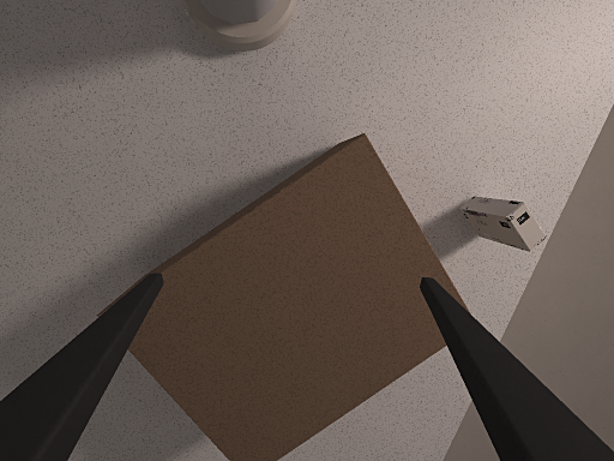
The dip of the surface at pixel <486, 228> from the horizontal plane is 90°.
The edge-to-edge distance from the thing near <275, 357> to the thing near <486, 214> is 0.065 meters.
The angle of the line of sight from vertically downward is 12°.
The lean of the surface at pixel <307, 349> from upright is 90°.
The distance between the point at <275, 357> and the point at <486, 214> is 0.203 meters.
